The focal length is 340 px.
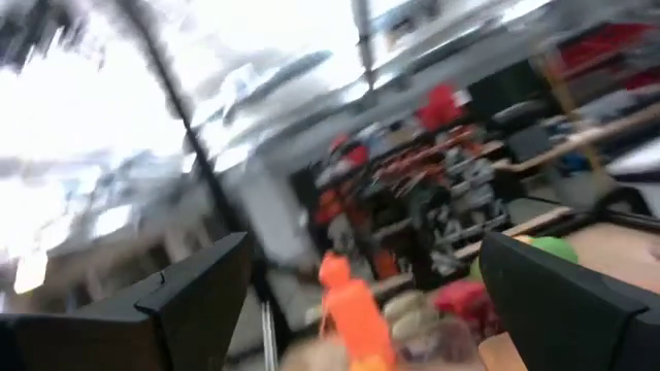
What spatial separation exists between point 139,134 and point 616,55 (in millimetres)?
5316

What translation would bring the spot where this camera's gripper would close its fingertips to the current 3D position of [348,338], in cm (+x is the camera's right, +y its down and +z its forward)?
(1.3, 21.1, 39.3)

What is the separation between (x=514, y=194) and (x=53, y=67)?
4389 mm

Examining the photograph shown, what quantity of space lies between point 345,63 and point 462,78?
4.600ft

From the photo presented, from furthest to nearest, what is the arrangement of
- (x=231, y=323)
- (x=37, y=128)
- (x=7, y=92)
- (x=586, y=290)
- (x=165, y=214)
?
(x=165, y=214), (x=37, y=128), (x=7, y=92), (x=231, y=323), (x=586, y=290)

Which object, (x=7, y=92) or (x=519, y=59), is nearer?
(x=7, y=92)

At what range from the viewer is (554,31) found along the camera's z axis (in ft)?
12.557

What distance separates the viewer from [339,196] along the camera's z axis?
274.2 centimetres

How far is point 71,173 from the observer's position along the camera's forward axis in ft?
11.432

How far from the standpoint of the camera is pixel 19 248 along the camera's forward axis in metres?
3.157

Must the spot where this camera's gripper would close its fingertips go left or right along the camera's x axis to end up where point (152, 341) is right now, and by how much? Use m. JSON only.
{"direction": "left", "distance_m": 0.042}

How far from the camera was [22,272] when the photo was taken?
312.1 centimetres

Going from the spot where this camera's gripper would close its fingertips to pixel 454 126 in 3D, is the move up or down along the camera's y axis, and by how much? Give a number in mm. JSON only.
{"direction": "up", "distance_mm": 419}

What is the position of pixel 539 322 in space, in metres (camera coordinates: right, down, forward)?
(0.049, 0.032, 0.078)

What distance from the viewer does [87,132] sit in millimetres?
3307

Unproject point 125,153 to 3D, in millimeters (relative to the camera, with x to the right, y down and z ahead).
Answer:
(-2263, -368, 3620)

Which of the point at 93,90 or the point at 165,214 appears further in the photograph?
the point at 165,214

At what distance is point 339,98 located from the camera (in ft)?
13.244

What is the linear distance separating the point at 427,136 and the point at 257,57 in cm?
233.6

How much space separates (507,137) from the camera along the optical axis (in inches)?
84.20

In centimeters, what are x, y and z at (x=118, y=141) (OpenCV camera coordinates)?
(-228.7, -48.0, 353.2)

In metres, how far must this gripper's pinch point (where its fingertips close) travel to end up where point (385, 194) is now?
0.517

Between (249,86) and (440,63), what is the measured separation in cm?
227.9

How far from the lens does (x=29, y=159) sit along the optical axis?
3144 millimetres

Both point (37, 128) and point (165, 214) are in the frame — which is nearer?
point (37, 128)

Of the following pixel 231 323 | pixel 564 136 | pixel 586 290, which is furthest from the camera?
pixel 564 136

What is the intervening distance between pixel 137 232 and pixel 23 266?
3.211ft
